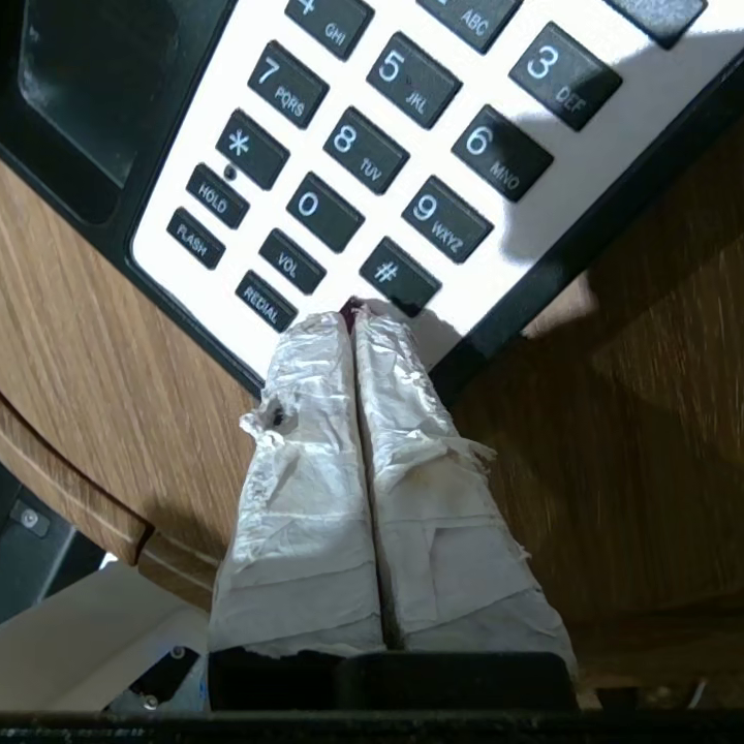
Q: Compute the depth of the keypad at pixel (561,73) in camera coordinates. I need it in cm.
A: 10.3 cm.
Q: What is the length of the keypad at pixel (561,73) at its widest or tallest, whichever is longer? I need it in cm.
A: 1.5 cm.
